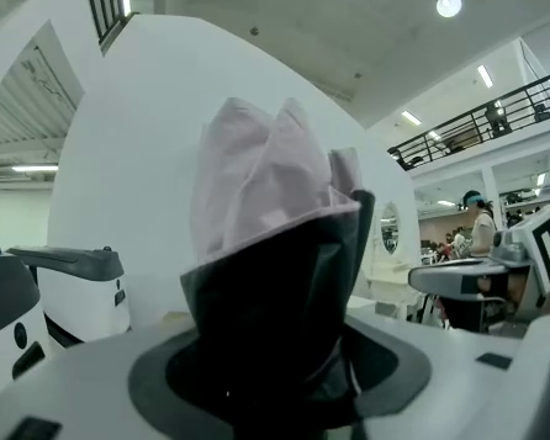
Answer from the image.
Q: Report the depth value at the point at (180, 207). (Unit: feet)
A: Around 4.0 ft.
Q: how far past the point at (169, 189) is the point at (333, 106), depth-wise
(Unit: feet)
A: Around 2.4 ft.
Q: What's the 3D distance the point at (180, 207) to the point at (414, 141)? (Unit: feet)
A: Around 16.4 ft.
